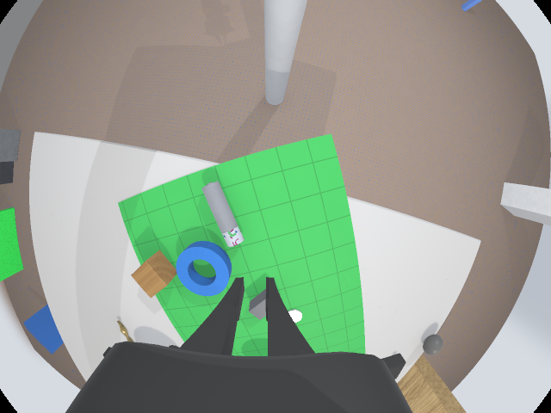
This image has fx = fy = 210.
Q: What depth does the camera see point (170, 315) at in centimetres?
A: 23.0
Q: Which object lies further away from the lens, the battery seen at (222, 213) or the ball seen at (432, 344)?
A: ball
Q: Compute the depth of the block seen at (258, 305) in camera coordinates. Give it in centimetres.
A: 20.7
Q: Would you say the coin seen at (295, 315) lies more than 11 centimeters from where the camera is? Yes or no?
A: yes
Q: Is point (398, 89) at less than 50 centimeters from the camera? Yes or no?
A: no
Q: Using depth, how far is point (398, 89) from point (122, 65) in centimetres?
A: 170.5
